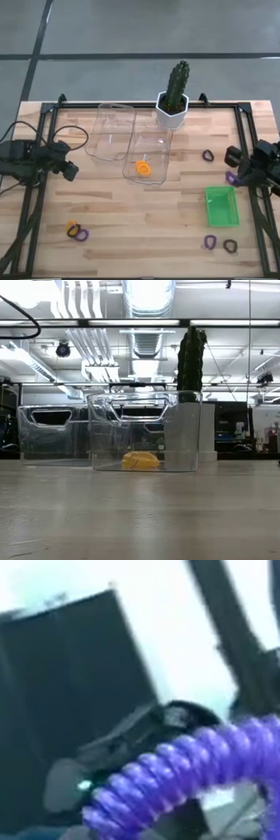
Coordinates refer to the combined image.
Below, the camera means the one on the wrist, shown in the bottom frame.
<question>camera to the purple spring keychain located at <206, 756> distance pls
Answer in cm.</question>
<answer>10.3 cm</answer>
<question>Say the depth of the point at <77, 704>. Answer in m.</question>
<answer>3.583 m</answer>
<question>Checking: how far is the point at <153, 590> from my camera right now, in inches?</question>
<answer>164.2 in</answer>
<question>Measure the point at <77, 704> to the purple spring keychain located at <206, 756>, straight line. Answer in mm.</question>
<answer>3501 mm</answer>
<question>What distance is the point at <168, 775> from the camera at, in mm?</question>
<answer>101 mm</answer>
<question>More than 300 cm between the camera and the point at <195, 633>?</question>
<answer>yes</answer>
